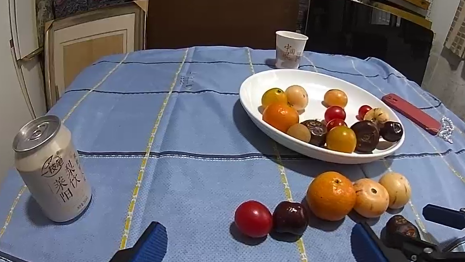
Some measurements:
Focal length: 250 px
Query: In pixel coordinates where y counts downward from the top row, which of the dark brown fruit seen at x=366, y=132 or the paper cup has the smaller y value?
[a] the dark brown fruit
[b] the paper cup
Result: [b]
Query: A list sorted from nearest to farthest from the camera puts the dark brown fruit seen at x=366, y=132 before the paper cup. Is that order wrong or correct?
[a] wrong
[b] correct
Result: [b]
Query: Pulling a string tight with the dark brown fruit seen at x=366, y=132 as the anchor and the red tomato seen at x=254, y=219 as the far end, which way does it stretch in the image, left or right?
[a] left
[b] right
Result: [a]
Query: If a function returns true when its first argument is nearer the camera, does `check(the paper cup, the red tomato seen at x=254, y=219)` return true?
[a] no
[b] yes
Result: [a]
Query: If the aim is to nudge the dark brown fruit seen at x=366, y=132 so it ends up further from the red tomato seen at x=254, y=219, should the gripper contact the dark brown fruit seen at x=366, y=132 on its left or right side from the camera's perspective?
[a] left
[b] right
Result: [a]
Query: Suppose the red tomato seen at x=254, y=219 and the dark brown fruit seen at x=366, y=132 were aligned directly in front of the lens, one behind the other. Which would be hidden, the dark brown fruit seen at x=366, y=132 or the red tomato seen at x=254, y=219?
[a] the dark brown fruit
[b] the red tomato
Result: [a]
